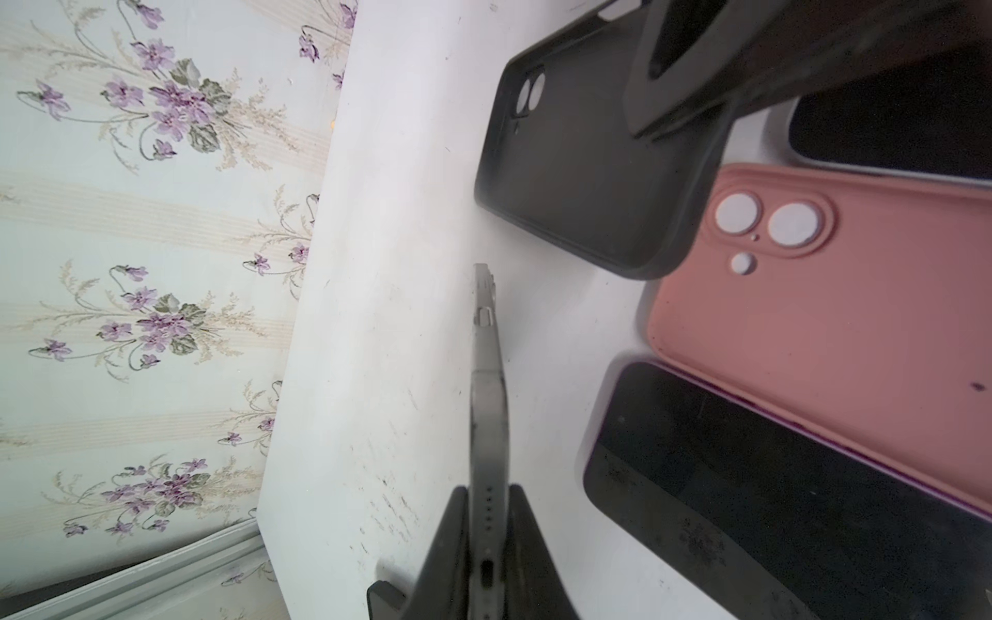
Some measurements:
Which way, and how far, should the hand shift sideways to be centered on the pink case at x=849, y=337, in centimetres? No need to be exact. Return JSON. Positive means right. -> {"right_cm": 12}
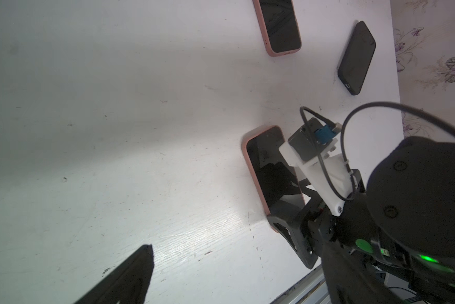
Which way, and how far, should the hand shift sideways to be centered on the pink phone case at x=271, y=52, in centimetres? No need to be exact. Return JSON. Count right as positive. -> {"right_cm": 5}
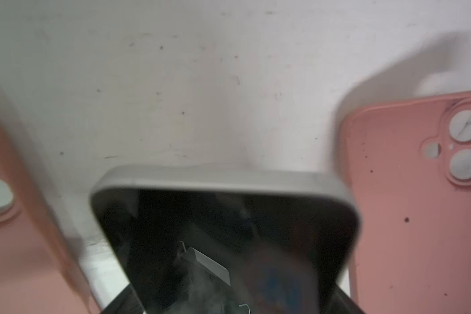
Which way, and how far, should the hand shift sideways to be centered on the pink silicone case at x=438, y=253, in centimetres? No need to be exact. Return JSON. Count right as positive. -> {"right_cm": 11}
